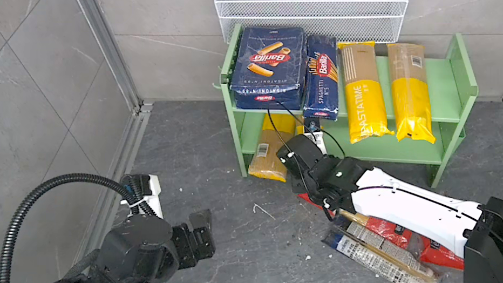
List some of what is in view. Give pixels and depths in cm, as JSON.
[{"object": "yellow spaghetti bag with lettering", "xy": [367, 115], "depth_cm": 78.7}, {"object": "yellow spaghetti bag", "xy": [413, 107], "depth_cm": 80.0}]
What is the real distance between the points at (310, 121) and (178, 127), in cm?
55.8
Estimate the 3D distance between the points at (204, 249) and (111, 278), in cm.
16.1
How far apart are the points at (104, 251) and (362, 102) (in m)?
0.537
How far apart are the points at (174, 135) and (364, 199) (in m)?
0.736
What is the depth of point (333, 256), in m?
0.914
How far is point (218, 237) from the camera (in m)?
0.943
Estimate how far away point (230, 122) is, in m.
0.869
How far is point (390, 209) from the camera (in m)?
0.574
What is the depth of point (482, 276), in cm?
49.3
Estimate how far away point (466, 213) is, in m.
0.514
